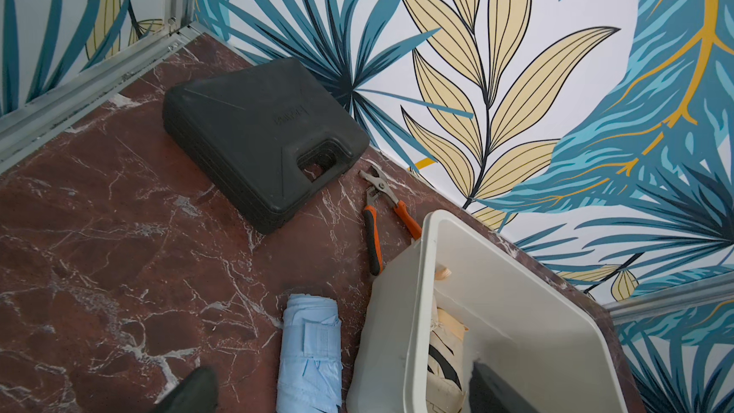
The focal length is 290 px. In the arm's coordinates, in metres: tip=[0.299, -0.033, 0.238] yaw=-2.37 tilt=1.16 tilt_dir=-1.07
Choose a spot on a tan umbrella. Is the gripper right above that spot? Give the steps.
Tan umbrella: pixel (445, 358)
Spot straight below the gripper: (206, 410)
Error right in the image ≈ 0.262 m
Error up in the image ≈ 0.055 m
Image right, in the arm's axes = (cos(yaw), sin(yaw)) = (cos(-2.37), sin(-2.37)) = (-0.717, -0.697)
Image up, in the arm's axes = (-sin(yaw), cos(yaw)) = (0.697, -0.717)
Move = error right × image right + error up × image up = 0.262 × (-0.717, -0.697) + 0.055 × (0.697, -0.717) = (-0.150, -0.222) m
Target = tip + move = (0.299, -0.033) + (-0.150, -0.222) = (0.149, -0.255) m
Length of the move = √((-0.150)² + (-0.222)²) = 0.268 m
Lined up (within 0.02 m)? 0.268 ≥ 0.02, so no
